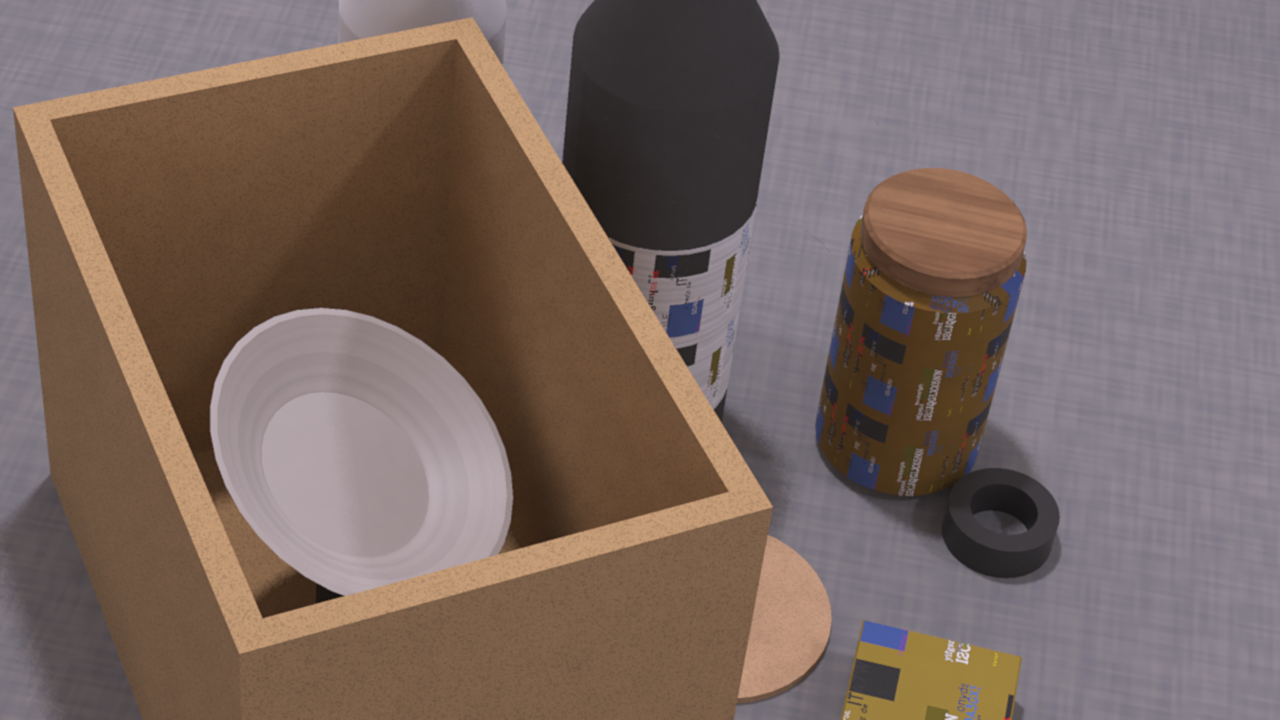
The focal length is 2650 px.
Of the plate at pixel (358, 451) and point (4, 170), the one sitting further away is point (4, 170).
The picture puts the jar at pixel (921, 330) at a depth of 1183 mm.
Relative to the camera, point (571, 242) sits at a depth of 1055 mm.
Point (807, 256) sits 1382 mm from the camera.
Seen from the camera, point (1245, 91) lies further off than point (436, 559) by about 408 mm.
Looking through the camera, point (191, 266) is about 1159 mm away.
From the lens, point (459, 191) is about 1178 mm away.
